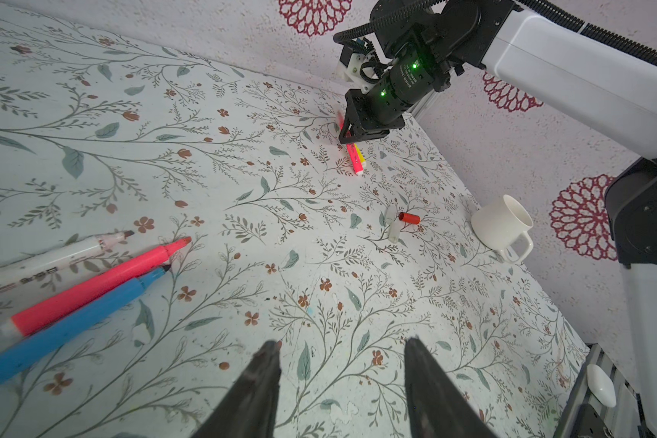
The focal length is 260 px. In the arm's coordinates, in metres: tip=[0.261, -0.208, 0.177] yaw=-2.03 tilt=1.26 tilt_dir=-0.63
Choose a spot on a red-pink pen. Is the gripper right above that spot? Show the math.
Red-pink pen: pixel (52, 309)
Where the gripper would land: (237, 415)
Error right in the picture ≈ -0.142 m
Error up in the picture ≈ 0.047 m
Picture right, in the arm's axes = (cos(yaw), sin(yaw)) = (cos(-2.03), sin(-2.03)) = (-0.443, -0.896)
Picture up, in the arm's axes = (-sin(yaw), cos(yaw)) = (0.896, -0.443)
Move = error right * picture right + error up * picture up = -0.142 * (-0.443, -0.896) + 0.047 * (0.896, -0.443) = (0.105, 0.106) m
Goal = tip + move = (0.261, -0.208) + (0.105, 0.106) = (0.366, -0.102) m
Distance to move = sqrt(0.105^2 + 0.106^2) = 0.149 m
Lined up (within 0.02 m)? 0.149 >= 0.02, so no
